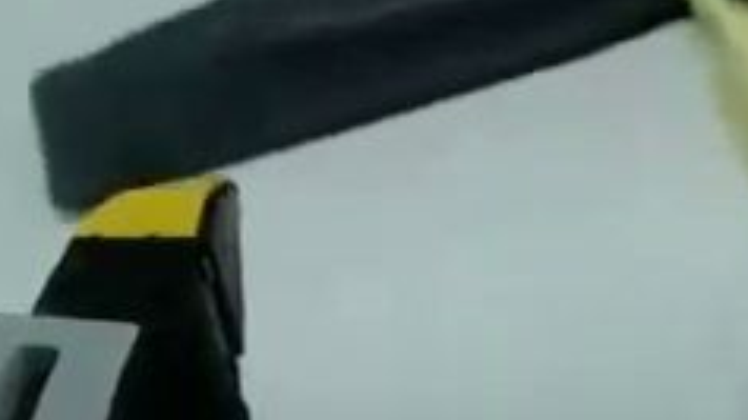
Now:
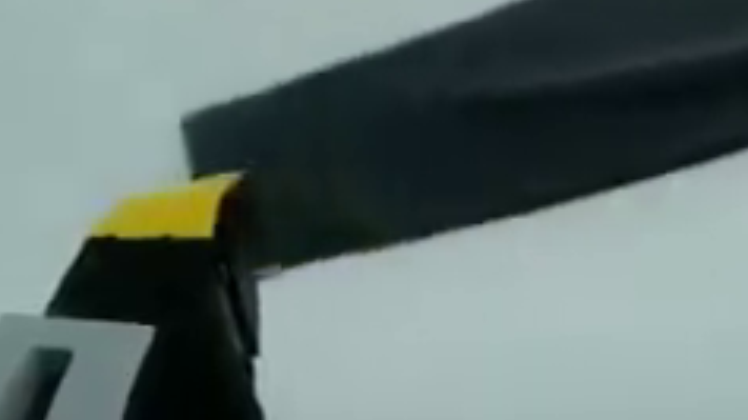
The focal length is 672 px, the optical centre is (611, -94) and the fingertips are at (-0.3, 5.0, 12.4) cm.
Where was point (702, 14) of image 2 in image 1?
out of view
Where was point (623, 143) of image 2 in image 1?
[396, 77]
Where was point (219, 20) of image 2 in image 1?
out of view
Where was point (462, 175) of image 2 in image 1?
[253, 112]
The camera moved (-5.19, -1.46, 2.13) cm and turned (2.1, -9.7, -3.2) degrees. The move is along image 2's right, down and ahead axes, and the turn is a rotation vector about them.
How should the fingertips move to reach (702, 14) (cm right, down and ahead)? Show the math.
Same point in image 1: out of view, so can't triangulate
Depth by eye ≈ 30.6 cm
Right of the camera = (x − centre x) × depth ÷ focal length = (702 − 611) × 30.6 ÷ 672 = 4.1 cm
Down from the camera = (y − centre y) × depth ÷ focal length = (14 − (-94)) × 30.6 ÷ 672 = 4.9 cm
Offset = (right, down, depth) − fingertips = (4.1, 4.9, 30.6) − (-0.3, 5.0, 12.4) = (4.4, -0.1, 18.2) cm
Would the fingertips close on that exact spot? no
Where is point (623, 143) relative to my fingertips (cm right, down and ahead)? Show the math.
Same point in image 1: (396, 77)
Lens distortion: too large to triangulate
Depth by eye ≈ 24.6 cm
Right of the camera ≈ 0.4 cm
Down from the camera ≈ 9.1 cm
Offset = (right, down, depth) − fingertips = (0.4, 9.1, 24.6) − (-0.3, 5.0, 12.4) = (0.7, 4.1, 12.2) cm
Would the fingertips close on that exact spot? no
